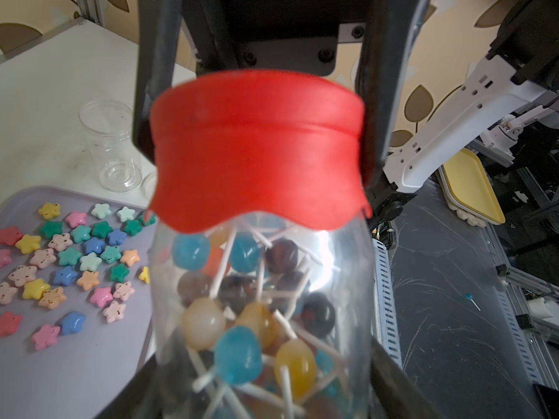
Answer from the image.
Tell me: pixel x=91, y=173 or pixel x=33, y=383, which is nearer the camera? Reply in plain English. Pixel x=33, y=383 sits closer.
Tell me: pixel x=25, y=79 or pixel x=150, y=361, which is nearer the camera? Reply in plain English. Pixel x=150, y=361 sits closer.
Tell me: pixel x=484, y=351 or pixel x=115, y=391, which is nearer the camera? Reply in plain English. Pixel x=115, y=391 sits closer.
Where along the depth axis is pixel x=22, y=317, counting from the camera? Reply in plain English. Estimated at 25.6 cm.
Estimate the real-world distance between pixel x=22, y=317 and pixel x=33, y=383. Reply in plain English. Around 6.8 cm.
